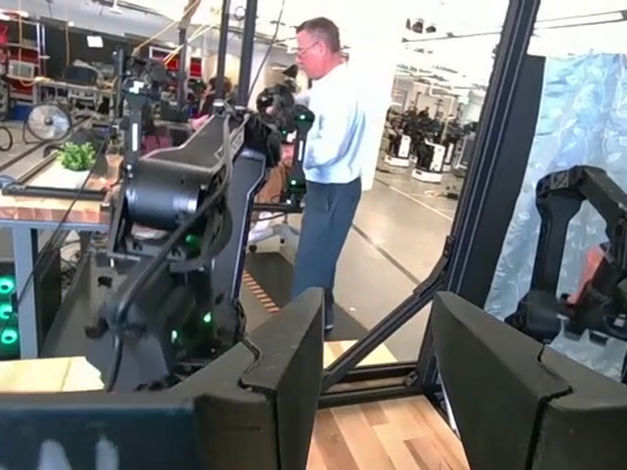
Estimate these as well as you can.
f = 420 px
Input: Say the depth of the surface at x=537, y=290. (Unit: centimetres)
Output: 81.0 cm, roughly.
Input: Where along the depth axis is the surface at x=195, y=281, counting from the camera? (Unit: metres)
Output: Depth: 0.382 m.
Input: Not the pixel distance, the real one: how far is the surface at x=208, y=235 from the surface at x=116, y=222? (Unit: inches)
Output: The distance is about 2.8 in.
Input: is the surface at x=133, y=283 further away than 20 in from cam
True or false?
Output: False.
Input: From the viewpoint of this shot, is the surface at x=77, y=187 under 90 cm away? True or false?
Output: False.
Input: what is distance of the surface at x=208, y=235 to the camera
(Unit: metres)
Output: The depth is 0.363 m.
